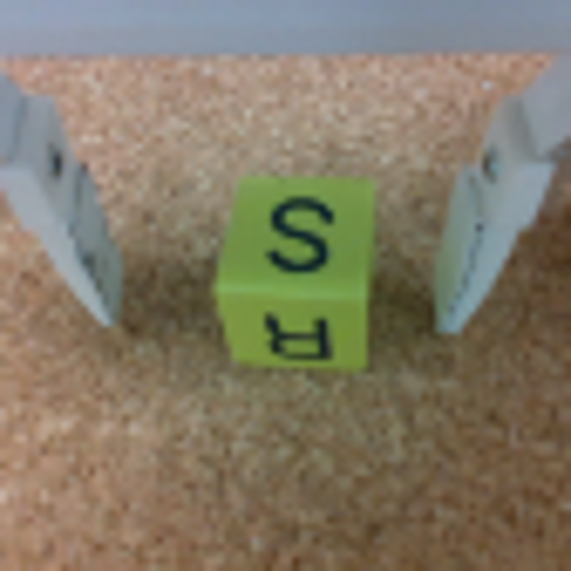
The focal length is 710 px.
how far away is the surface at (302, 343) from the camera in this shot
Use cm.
about 17.1 centimeters

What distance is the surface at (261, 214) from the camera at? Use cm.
about 16.7 centimeters

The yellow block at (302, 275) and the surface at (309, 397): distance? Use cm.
about 3.7 centimeters

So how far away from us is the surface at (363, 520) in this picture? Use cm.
about 16.0 centimeters

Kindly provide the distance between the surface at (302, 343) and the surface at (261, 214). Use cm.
about 3.2 centimeters

